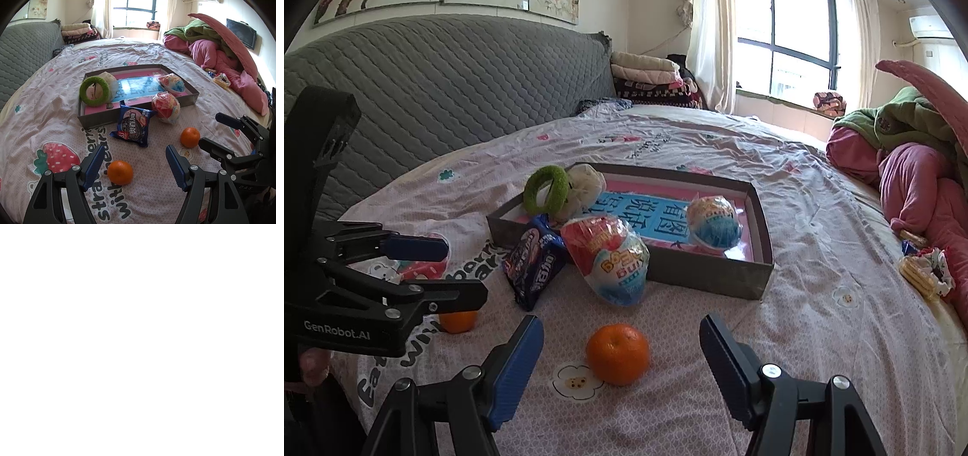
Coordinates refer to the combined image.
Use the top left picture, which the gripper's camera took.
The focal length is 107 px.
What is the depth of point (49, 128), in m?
0.189
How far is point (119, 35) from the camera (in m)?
2.124
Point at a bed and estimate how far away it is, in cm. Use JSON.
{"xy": [155, 198], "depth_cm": 12.1}
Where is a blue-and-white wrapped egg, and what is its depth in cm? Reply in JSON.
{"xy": [173, 83], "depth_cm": 25.3}
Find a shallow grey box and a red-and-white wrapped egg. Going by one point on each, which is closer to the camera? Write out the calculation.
Shallow grey box: at (96, 118), depth ≈ 19.6 cm
Red-and-white wrapped egg: at (165, 107), depth ≈ 17.2 cm
Compare the depths: 17.2 < 19.6
Answer: red-and-white wrapped egg
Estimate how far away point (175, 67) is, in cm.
47.2
